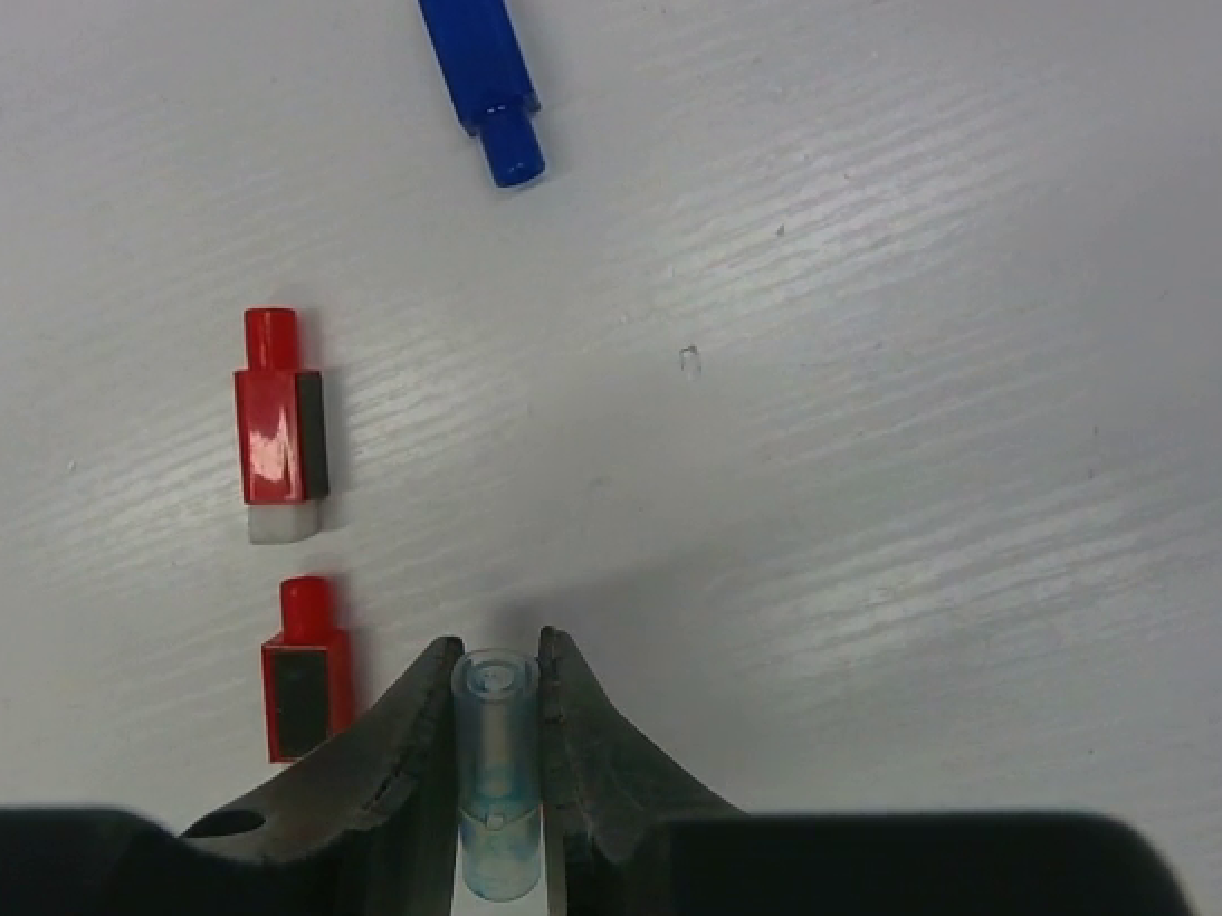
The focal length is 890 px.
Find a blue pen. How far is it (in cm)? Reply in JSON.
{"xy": [501, 79], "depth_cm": 13.7}
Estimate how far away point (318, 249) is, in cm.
15.5
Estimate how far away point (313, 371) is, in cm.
15.5
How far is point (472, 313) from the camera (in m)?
0.154
